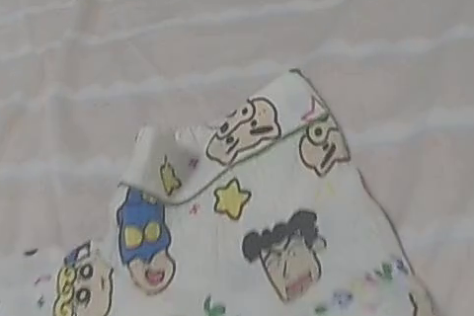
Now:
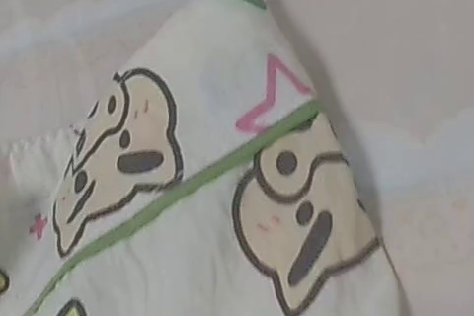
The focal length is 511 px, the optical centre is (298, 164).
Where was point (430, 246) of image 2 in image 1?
[361, 161]
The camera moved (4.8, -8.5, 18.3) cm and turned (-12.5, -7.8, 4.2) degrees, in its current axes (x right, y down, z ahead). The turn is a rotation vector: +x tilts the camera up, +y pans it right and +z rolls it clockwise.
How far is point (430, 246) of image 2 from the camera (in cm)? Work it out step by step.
Same point in image 1: (361, 161)
Lens distortion: small
Without the rotation = (361, 161) rotated by (12.5, 7.8, -4.2) degrees = (432, 38)
Disparity in y = 38 − 246 = -208 px
Pixels from centre = 38 − 164 = -126 px
Depth = (focal length × move down − pixels from centre × move ahead) ÷ disparity = (511 × (-8.5) − (-126) × 18.3) ÷ (-208) = (-4343.5 − (-2305.8)) ÷ (-208) = -2037.7 ÷ (-208) = 9.8 cm
